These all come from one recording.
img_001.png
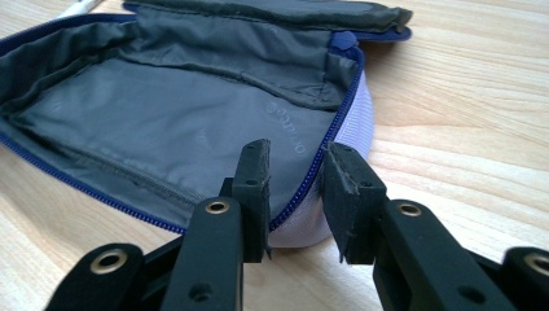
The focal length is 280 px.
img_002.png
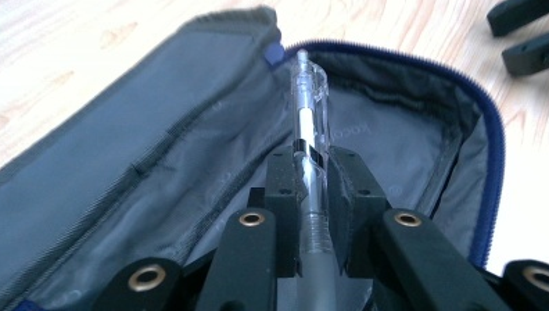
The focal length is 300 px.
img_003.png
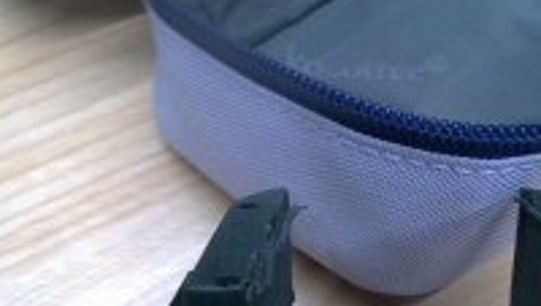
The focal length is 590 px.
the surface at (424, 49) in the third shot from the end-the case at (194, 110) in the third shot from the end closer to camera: the case at (194, 110) in the third shot from the end
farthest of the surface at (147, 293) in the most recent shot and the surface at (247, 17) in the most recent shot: the surface at (247, 17) in the most recent shot
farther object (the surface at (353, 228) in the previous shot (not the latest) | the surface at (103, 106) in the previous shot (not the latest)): the surface at (103, 106) in the previous shot (not the latest)
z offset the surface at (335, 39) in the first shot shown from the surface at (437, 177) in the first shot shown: 3 centimeters
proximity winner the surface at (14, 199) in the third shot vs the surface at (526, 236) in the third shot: the surface at (526, 236) in the third shot
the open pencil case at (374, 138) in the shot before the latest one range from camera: 17 centimeters
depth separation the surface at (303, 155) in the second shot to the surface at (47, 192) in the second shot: 4 centimeters
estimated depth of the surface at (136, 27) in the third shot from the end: 21 centimeters
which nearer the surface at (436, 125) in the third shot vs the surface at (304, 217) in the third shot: the surface at (436, 125) in the third shot
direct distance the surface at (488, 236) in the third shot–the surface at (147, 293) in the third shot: 7 centimeters
